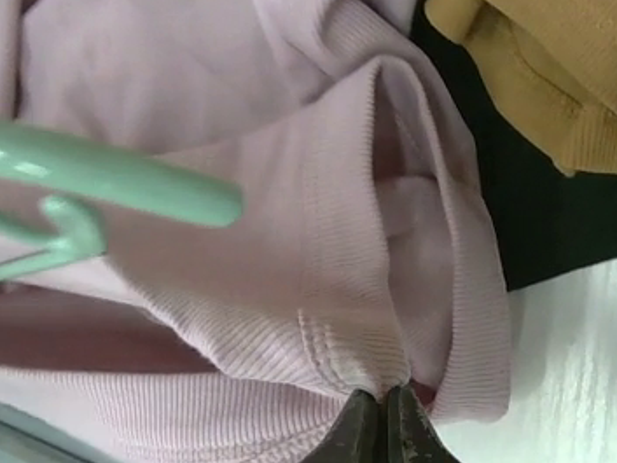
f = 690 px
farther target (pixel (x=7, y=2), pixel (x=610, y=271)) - Pixel (x=7, y=2)
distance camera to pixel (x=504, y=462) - 0.23 m
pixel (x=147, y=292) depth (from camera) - 0.17 m
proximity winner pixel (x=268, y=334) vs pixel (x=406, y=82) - Pixel (x=268, y=334)
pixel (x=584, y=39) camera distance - 0.17 m
